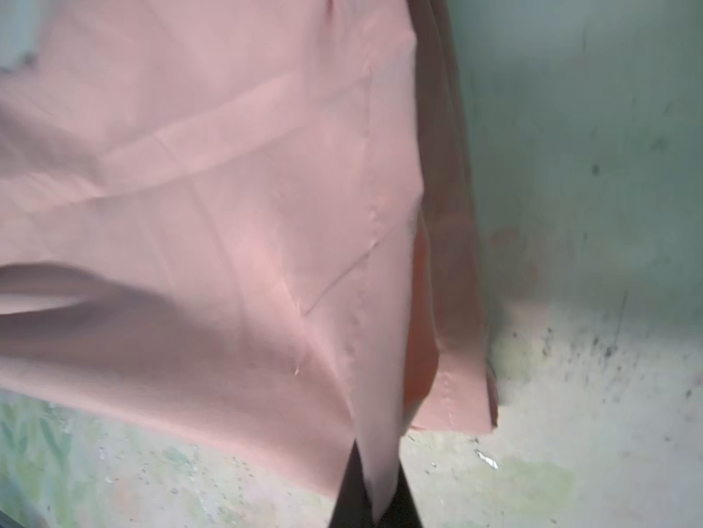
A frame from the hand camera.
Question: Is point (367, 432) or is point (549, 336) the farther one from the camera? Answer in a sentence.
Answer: The farther one is point (549, 336).

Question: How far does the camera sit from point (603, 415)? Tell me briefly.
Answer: Around 120 millimetres.

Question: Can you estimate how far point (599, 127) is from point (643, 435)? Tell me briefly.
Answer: 121 millimetres or so.

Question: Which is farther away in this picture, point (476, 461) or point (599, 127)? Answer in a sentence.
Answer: It would be point (476, 461).

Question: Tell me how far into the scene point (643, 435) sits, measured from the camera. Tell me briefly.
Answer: 113 millimetres.

